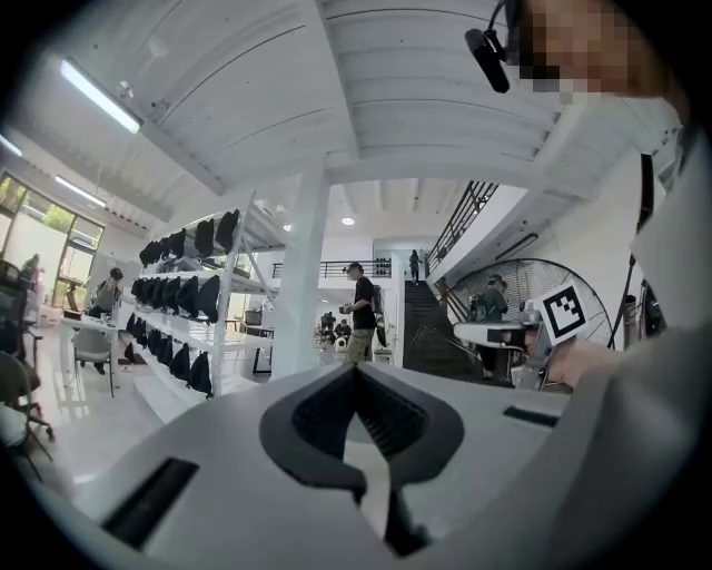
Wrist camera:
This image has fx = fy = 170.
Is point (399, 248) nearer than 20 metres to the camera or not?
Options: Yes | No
Yes
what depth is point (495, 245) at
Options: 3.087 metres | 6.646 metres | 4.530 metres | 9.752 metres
3.087 metres
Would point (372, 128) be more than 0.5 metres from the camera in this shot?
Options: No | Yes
Yes
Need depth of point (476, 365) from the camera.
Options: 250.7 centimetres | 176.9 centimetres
250.7 centimetres
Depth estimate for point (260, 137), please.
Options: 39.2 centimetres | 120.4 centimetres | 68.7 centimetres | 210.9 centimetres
120.4 centimetres
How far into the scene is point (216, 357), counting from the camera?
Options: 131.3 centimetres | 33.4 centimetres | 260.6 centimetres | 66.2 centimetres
66.2 centimetres
